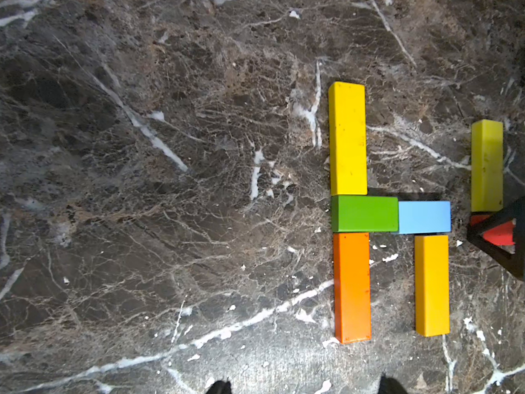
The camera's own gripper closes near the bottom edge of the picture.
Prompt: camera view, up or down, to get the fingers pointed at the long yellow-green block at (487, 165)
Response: up

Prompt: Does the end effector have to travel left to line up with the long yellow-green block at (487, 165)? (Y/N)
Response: N

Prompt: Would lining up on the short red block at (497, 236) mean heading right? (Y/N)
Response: Y

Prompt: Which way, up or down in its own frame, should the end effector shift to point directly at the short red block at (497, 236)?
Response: down

